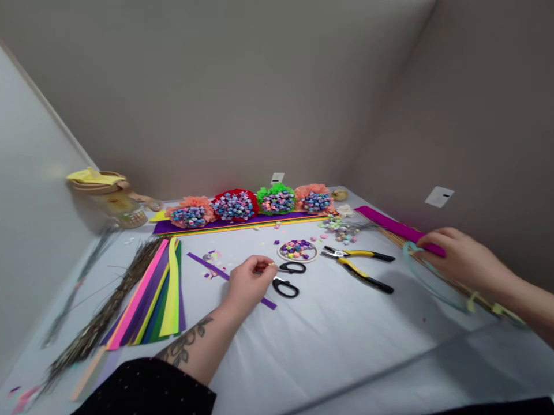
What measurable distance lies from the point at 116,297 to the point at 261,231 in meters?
0.32

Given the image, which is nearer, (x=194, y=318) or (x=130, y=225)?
(x=194, y=318)

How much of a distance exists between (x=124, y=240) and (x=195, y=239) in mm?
165

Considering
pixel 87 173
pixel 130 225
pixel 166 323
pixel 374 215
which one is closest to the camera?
pixel 166 323

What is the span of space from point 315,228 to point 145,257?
1.356ft

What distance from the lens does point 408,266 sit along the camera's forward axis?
41.2 cm

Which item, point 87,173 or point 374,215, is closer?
point 87,173

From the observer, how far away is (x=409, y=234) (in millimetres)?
512

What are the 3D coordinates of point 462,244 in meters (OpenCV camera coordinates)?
(0.276, 0.074, 0.286)

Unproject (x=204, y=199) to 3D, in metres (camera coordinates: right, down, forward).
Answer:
(-0.189, -0.028, 0.463)

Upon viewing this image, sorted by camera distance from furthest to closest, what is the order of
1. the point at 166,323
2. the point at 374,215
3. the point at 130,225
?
the point at 374,215, the point at 130,225, the point at 166,323

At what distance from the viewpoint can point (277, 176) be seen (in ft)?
2.04

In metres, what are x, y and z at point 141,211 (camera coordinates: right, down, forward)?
(-0.359, 0.012, 0.460)

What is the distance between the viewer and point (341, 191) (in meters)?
0.63

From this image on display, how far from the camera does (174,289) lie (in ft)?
1.08

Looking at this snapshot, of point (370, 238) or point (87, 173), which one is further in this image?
point (370, 238)

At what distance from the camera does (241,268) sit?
30.9 cm

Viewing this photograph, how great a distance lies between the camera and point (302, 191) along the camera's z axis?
53.8 centimetres

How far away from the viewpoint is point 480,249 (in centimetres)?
27.7

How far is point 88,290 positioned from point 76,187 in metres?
0.26

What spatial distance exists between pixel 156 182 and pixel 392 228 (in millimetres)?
1241

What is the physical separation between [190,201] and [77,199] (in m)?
0.22

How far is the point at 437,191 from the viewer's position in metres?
0.46
